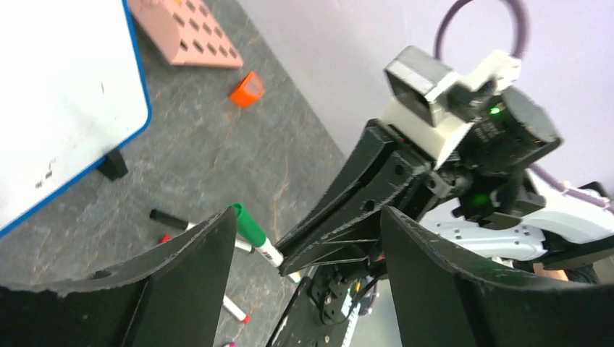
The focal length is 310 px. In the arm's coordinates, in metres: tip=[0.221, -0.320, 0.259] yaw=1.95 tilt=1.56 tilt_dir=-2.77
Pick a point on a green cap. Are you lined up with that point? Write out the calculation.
Green cap: pixel (248, 228)
Where the gripper would land, going straight down: (118, 313)
Gap right in the picture: about -0.005 m (as if seen from straight overhead; perspective puts the point's pixel right of the landing spot)
Gap up in the picture: about 0.006 m
Picture right, in the arm's axes = (cos(yaw), sin(yaw)) = (cos(1.95), sin(1.95)) = (-0.370, 0.929)
Picture up, in the arm's axes = (-sin(yaw), cos(yaw)) = (-0.929, -0.370)
Move = gap right * picture right + gap up * picture up = -0.005 * (-0.370, 0.929) + 0.006 * (-0.929, -0.370) = (-0.004, -0.007) m
New position = tip + move = (0.221, -0.320) + (-0.004, -0.007) = (0.217, -0.327) m
Distance to move = sqrt((-0.004)^2 + (-0.007)^2) = 0.008 m
Lined up (within 0.02 m)? 0.008 < 0.02, so yes
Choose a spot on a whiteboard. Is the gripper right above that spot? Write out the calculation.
Whiteboard: pixel (75, 108)
Where the gripper would land, going straight down: (118, 313)
Gap right in the picture: about -0.110 m
Gap up in the picture: about 0.130 m
Picture right, in the arm's axes = (cos(yaw), sin(yaw)) = (cos(1.95), sin(1.95)) = (-0.370, 0.929)
Picture up, in the arm's axes = (-sin(yaw), cos(yaw)) = (-0.929, -0.370)
Move = gap right * picture right + gap up * picture up = -0.110 * (-0.370, 0.929) + 0.130 * (-0.929, -0.370) = (-0.080, -0.150) m
New position = tip + move = (0.221, -0.320) + (-0.080, -0.150) = (0.141, -0.470) m
Distance to move = sqrt((-0.080)^2 + (-0.150)^2) = 0.170 m
Lined up (within 0.02 m)? 0.170 >= 0.02, so no
